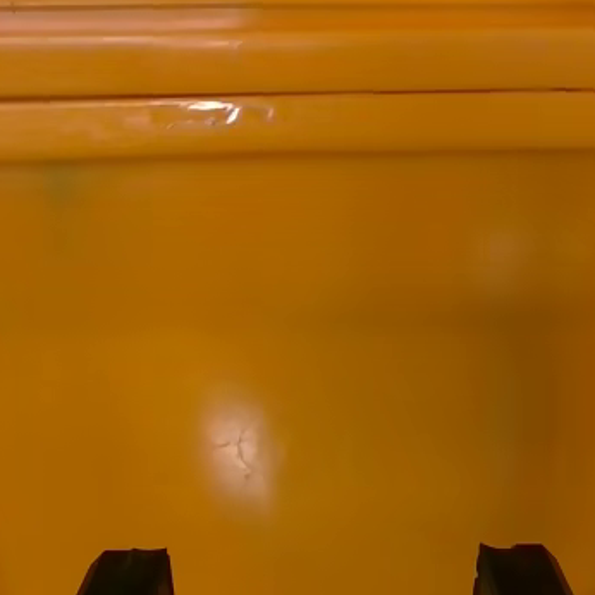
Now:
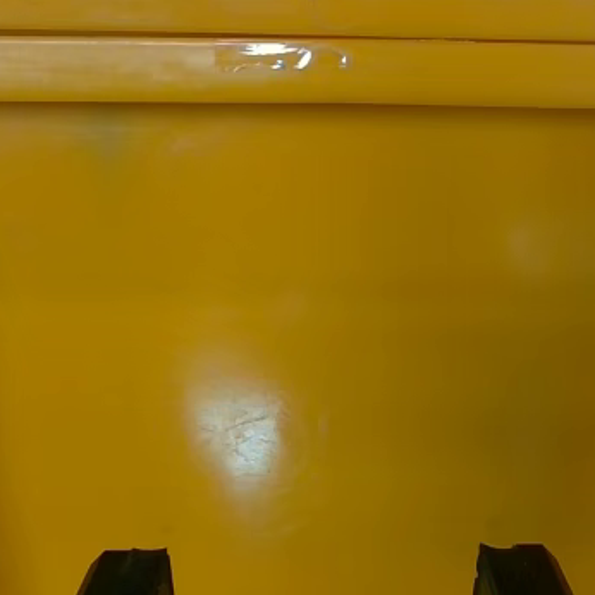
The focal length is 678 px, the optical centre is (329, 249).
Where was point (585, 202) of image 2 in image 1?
[521, 228]
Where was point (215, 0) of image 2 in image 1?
[148, 64]
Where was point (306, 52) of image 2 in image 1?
[235, 109]
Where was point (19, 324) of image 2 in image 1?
out of view
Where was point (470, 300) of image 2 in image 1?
[418, 325]
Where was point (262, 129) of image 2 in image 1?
[210, 172]
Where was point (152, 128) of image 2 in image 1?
[105, 174]
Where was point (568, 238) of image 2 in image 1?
[507, 263]
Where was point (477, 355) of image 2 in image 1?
[428, 377]
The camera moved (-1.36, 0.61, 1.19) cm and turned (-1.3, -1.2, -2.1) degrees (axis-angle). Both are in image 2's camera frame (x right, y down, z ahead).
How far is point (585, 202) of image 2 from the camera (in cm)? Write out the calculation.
Same point in image 1: (521, 228)
Lens distortion: small
Corrected for the turn = (521, 228) rotated by (1.3, 1.2, 2.1) degrees = (538, 220)
Parallax in x = 538 - 585 = -47 px
Pixels from centre = 538 - 329 = 209 px
Depth = (focal length * move right - pixels from centre * move ahead) / parallax = (678 * (-1.36) - 209 * 1.19) / (-47) = (-922.08 - 248.71) / (-47) = -1170.79 / (-47) = 24.9 cm
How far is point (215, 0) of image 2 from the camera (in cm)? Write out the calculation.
Same point in image 1: (148, 64)
Lens distortion: small
Corrected for the turn = (148, 64) rotated by (1.3, 1.2, 2.1) degrees = (169, 42)
Parallax in x = 169 - 215 = -46 px
Pixels from centre = 169 - 329 = -160 px
Depth = (focal length * move right - pixels from centre * move ahead) / parallax = (678 * (-1.36) - (-160) * 1.19) / (-46) = (-922.08 - (-190.4)) / (-46) = -731.68 / (-46) = 15.9 cm
